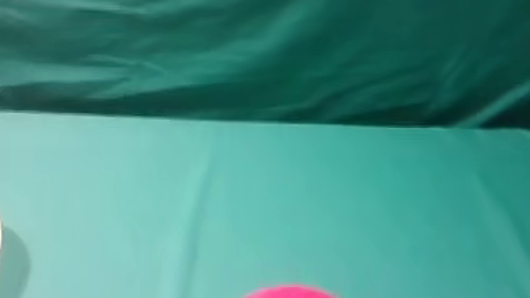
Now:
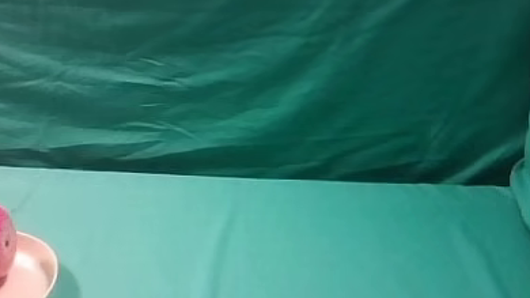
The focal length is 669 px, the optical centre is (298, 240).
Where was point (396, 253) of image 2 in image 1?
[406, 213]
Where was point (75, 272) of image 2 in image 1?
[25, 239]
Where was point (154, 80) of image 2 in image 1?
[117, 6]
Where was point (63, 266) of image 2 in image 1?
[9, 231]
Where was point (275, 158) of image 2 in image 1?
[262, 98]
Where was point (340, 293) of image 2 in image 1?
[342, 263]
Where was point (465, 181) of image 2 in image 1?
[483, 124]
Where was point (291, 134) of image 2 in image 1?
[281, 69]
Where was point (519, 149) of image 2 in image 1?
out of view
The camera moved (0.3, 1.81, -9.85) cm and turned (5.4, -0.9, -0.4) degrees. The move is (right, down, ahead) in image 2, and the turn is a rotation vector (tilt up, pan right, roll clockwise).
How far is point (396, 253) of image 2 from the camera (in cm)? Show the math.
In image 1: (406, 213)
Lens distortion: small
Corrected for the turn = (406, 213) rotated by (-5.4, 0.9, 0.4) degrees = (417, 277)
Parallax in y = 277 - 253 = 24 px
Pixels from centre = 277 - 240 = 37 px
Depth = (focal length · move down - pixels from centre · move ahead) / parallax = (669 · 1.81 - 37 · (-9.85)) / 24 = (1210.89 - (-364.45)) / 24 = 1575.34 / 24 = 65.6 cm
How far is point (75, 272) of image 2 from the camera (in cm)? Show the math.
In image 1: (25, 239)
Lens distortion: small
Corrected for the turn = (25, 239) rotated by (-5.4, 0.9, 0.4) degrees = (36, 300)
Parallax in x = 36 - 75 = -39 px
Pixels from centre = 36 - 298 = -262 px
Depth = (focal length · move right - pixels from centre · move ahead) / parallax = (669 · 0.3 - (-262) · (-9.85)) / (-39) = (200.7 - 2580.7) / (-39) = -2380 / (-39) = 61.0 cm
